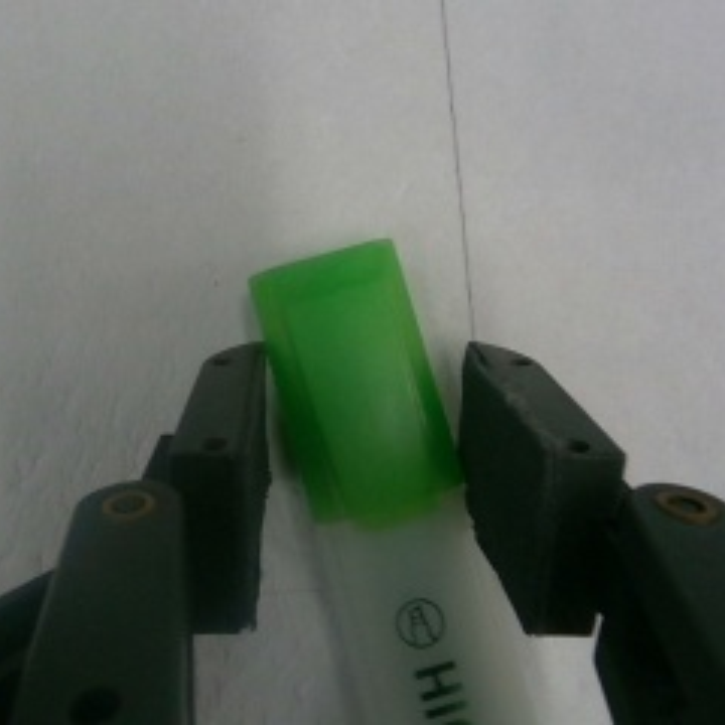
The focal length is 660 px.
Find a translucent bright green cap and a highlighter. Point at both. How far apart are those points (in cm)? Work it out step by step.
Translucent bright green cap: pixel (348, 364), depth: about 9.7 cm
Highlighter: pixel (370, 454), depth: about 9.6 cm
Gap across the image: about 1.4 cm
Depth gap = 9.7 - 9.6 = 0.1 cm
Distance = sqrt(gap across the image^2 + depth gap^2) = sqrt(1.4^2 + 0.1^2) = 1.4 cm
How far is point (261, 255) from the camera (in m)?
0.11
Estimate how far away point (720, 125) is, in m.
0.11
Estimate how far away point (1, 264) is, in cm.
11.2
